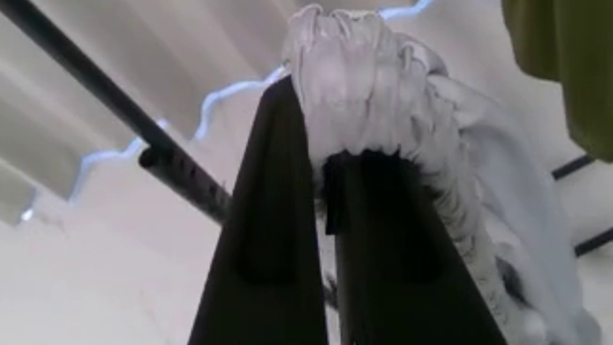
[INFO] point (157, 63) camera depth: 1.4 meters
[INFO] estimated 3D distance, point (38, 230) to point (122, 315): 0.4 meters
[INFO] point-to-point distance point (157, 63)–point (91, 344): 0.7 meters
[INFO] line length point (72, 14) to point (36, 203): 0.7 meters
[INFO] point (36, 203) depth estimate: 1.7 meters
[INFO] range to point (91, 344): 1.4 meters
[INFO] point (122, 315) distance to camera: 1.4 meters
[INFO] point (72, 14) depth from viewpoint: 1.2 meters
